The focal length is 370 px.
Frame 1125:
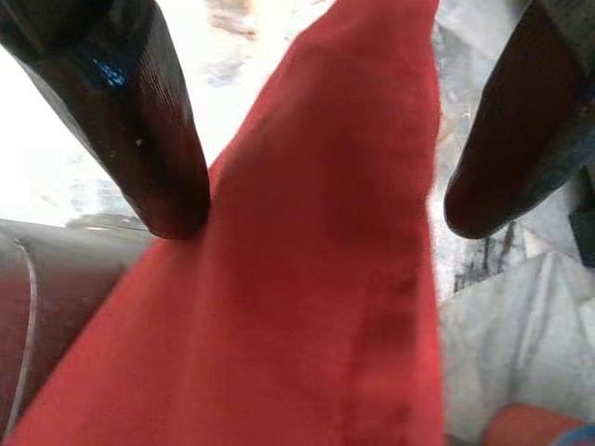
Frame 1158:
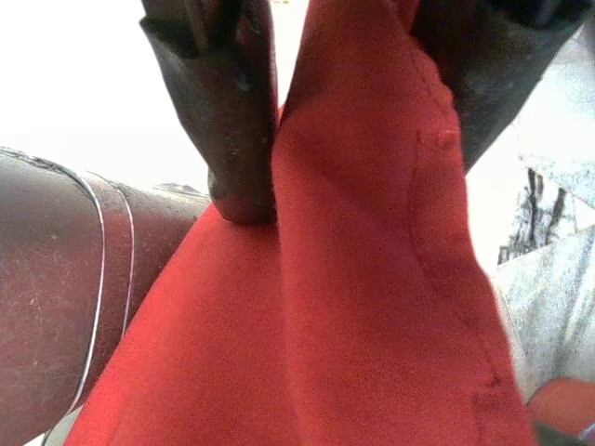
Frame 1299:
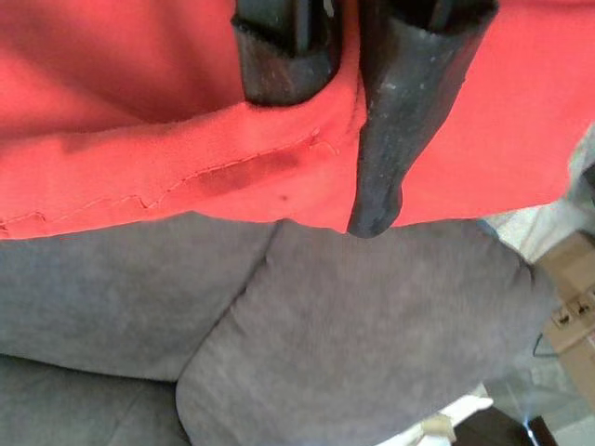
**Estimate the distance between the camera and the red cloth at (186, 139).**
6.0 centimeters

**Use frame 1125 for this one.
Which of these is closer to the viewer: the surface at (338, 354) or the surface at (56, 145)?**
The surface at (338, 354)

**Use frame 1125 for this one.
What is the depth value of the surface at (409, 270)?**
7.5 centimeters

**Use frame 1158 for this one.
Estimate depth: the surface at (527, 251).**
71.0 centimeters

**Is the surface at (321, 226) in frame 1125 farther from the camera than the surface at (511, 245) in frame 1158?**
No

